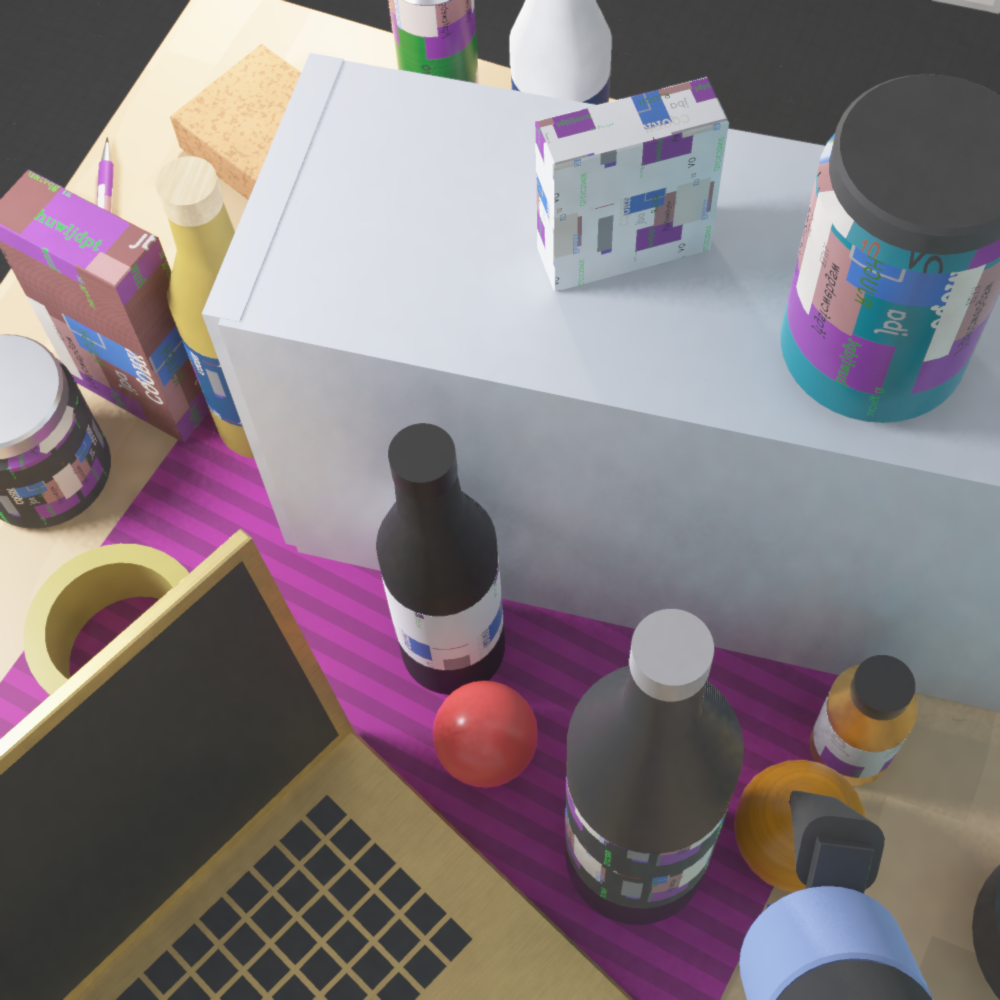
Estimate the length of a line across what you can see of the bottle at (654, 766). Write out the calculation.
Physical span ≈ 7.4 cm
Edge pixels: (566, 765), (741, 768)
Apparent span = √((741 - 566)² + (768 - 765)²) = 175 px
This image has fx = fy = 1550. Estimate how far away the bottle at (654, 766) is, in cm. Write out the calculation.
Depth = focal length × physical span / apparent span = 1550 × 7.4 / 175 = 65.5 cm
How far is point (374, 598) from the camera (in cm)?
90.7
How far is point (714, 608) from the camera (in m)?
0.84
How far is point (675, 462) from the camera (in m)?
0.71
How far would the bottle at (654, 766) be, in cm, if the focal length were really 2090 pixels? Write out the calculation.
Depth = focal length × physical span / apparent span = 2090 × 7.4 / 175 = 88.4 cm
